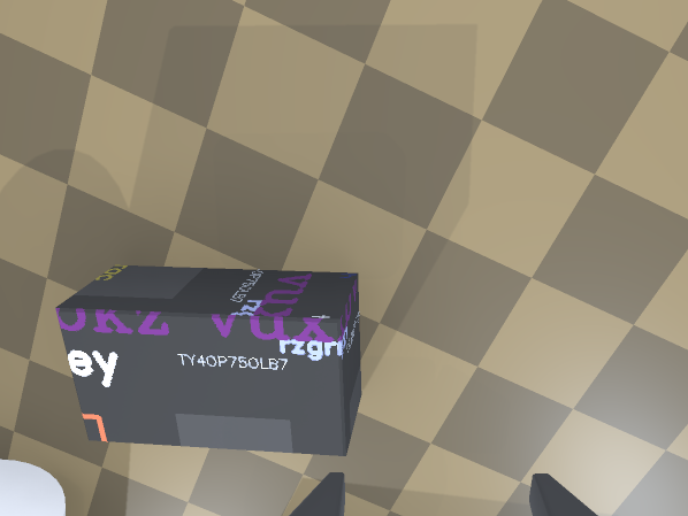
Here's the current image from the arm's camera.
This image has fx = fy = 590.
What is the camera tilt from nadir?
About 24°

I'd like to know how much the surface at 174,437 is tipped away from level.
About 0°

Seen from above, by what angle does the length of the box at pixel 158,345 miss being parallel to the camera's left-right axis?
About 2°

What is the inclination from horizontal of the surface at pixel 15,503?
About 90°

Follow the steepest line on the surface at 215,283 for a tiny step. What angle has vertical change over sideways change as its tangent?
About 90°

